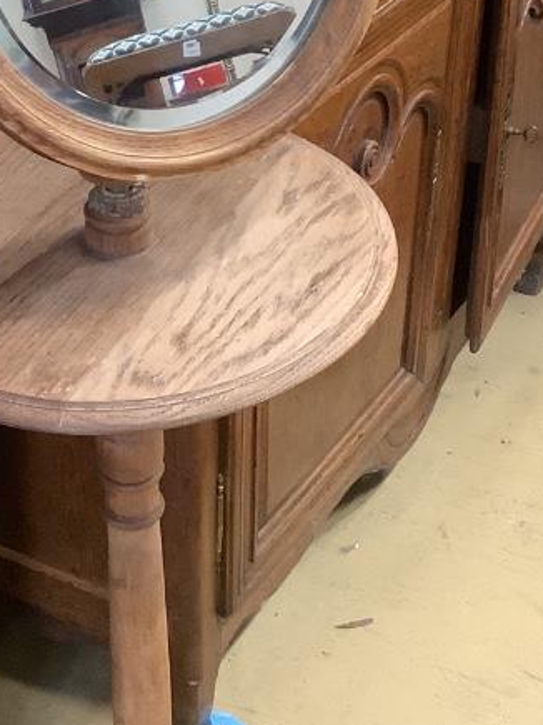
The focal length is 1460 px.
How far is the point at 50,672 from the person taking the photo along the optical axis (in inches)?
59.8

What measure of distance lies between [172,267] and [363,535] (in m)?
0.91

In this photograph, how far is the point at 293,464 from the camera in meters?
1.42

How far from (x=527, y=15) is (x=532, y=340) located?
1.86ft

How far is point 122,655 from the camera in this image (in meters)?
1.03

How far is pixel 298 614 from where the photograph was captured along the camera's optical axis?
5.28 feet

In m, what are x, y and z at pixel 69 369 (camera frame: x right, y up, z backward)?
(-0.11, 0.00, -0.78)

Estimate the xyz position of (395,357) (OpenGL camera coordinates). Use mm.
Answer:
(135, 6, -1625)

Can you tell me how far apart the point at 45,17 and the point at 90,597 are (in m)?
0.76

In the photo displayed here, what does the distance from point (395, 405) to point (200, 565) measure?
419 millimetres

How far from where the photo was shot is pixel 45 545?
1.39 m

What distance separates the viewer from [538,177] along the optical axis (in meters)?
1.91

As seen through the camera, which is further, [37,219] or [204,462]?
[204,462]

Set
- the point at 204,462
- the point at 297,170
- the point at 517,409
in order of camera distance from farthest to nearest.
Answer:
the point at 517,409
the point at 204,462
the point at 297,170

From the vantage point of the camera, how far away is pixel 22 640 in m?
1.55

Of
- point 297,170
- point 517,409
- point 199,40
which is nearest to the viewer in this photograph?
point 199,40

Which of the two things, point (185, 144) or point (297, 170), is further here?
point (297, 170)

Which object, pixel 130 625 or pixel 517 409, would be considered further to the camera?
pixel 517 409

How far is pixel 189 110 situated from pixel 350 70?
486 millimetres

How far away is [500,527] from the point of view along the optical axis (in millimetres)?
1742

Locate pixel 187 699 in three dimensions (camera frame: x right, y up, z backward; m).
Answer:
(-0.08, -0.32, -1.38)

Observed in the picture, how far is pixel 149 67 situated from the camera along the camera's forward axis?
78cm

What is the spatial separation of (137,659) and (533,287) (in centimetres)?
126
